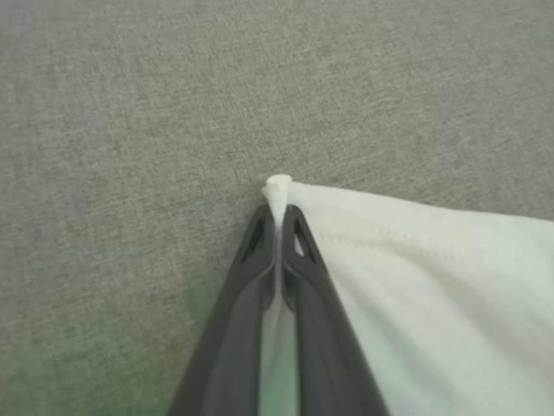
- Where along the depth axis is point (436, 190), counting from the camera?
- 105 mm.
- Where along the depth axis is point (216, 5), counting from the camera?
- 116 mm.
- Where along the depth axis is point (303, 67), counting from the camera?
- 107 mm.
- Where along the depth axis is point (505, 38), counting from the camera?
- 128 mm.
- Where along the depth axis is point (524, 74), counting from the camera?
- 124 mm.
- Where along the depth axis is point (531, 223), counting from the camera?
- 109 mm.
